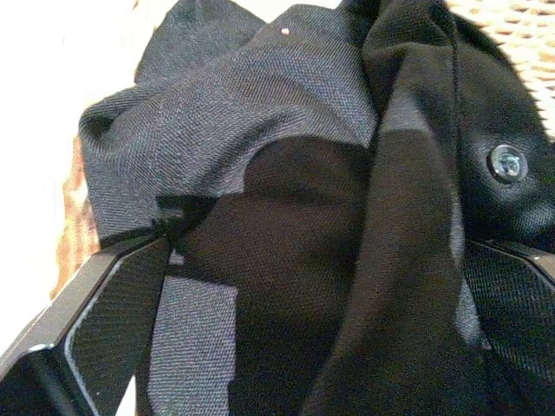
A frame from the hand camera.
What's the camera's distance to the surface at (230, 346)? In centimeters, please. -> about 8.8 centimeters
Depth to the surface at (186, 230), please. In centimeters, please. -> about 10.0 centimeters
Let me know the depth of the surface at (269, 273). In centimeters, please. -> about 8.7 centimeters
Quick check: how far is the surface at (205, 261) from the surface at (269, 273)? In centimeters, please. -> about 1.9 centimeters
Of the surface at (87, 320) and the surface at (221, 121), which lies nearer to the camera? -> the surface at (87, 320)
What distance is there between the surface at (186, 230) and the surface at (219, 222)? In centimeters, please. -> about 1.1 centimeters
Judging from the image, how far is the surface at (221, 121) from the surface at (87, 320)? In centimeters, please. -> about 5.7 centimeters
